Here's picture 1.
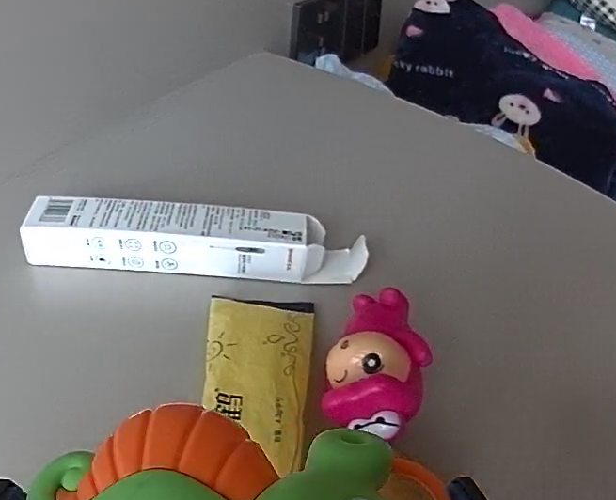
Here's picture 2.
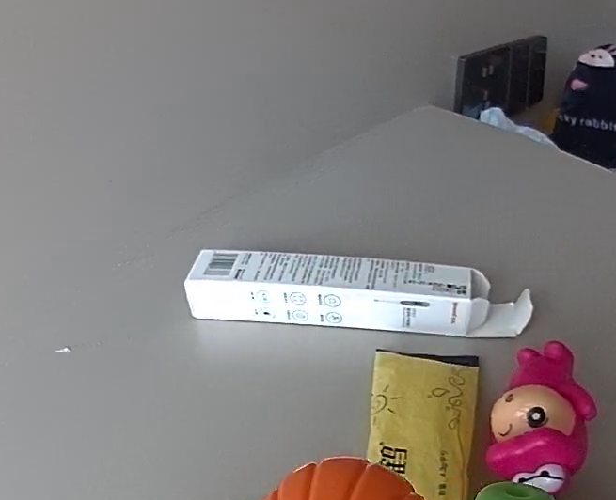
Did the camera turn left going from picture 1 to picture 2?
Yes.

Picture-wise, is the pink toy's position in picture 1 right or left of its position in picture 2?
Left.

